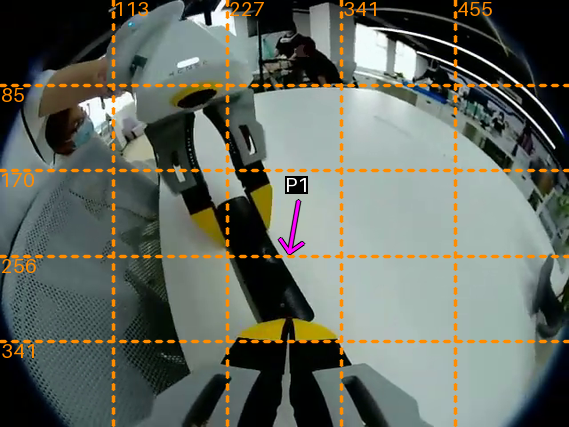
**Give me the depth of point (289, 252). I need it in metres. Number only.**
0.177

